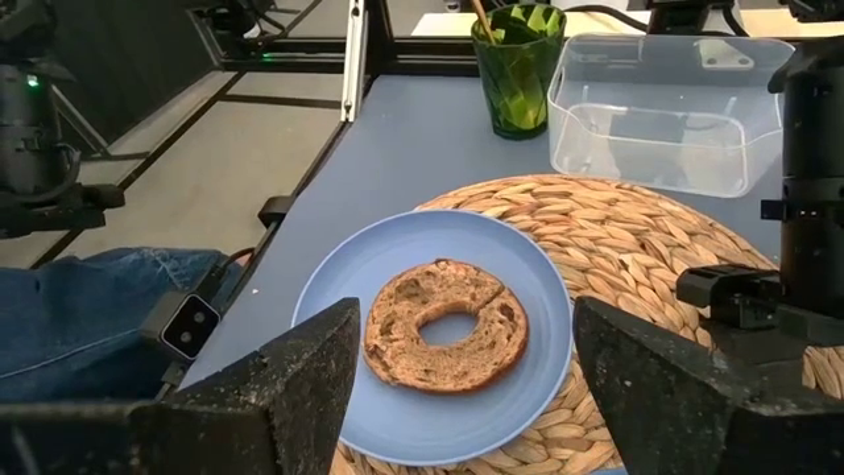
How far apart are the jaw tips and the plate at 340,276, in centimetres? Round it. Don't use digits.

twenty-four centimetres

